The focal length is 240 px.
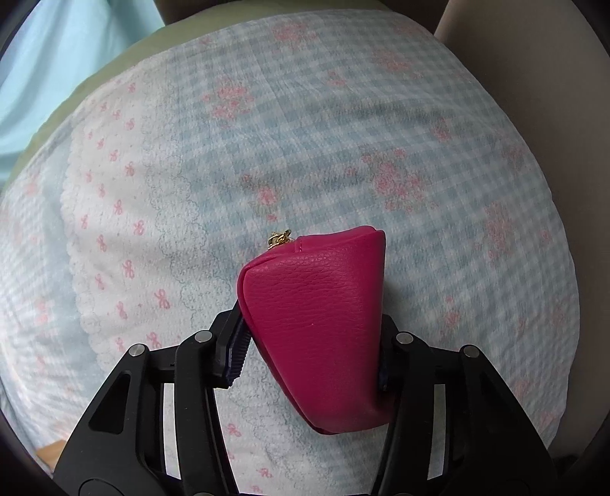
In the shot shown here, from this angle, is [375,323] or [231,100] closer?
[375,323]

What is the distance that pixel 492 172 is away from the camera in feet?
0.551

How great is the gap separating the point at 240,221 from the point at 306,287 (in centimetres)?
9.5

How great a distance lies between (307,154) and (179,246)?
0.117m

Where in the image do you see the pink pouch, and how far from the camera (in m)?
[316, 324], 0.080 m

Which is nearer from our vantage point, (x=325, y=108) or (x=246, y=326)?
(x=246, y=326)

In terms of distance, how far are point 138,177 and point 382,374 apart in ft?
0.723

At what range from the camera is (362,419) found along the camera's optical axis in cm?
7.3

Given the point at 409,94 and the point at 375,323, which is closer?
the point at 375,323

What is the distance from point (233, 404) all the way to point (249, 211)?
14.8cm

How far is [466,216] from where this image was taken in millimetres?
161

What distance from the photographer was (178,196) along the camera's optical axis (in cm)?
16.1

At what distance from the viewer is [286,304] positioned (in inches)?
3.24

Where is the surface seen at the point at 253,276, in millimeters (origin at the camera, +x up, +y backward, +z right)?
(-16, -85, -19)

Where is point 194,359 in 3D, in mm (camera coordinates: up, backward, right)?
(-41, -64, -37)

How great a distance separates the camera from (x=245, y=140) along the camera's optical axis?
0.169 metres

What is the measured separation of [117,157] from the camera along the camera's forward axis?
0.545 feet

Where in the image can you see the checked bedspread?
[342,133]

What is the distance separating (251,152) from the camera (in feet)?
0.548
